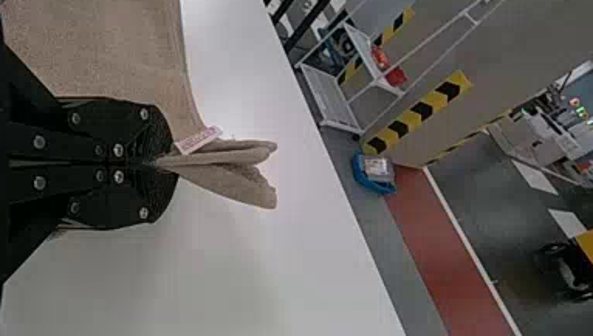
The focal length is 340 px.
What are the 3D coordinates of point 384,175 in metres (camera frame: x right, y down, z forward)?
(0.555, 0.048, 2.132)

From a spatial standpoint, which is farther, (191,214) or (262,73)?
(262,73)

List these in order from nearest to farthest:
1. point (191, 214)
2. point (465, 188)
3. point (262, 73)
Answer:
point (191, 214) → point (262, 73) → point (465, 188)

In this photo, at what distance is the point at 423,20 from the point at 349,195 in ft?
4.051

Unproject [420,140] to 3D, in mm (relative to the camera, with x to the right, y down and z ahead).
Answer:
(889, -201, 2425)

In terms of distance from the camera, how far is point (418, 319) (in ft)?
5.856

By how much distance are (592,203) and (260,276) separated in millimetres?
11990

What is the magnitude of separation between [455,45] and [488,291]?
1.817 meters

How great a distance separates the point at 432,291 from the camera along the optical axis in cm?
205.5

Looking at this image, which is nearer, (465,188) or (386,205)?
(386,205)

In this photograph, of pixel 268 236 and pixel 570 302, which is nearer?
pixel 268 236

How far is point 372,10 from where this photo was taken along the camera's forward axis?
2.448 meters

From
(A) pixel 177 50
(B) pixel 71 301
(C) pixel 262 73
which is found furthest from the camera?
(C) pixel 262 73

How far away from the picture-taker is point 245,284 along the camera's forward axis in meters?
0.303

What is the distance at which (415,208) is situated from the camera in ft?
8.277

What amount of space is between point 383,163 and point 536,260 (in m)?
2.732

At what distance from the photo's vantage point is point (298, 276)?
1.126 feet

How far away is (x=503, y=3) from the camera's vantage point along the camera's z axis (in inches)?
70.12

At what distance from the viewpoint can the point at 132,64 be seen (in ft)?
1.075

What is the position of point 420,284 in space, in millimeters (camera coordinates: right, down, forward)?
(725, 680, 1989)

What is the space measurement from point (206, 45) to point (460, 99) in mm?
2008

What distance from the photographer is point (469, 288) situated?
7.786 feet

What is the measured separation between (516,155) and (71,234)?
290.41 inches
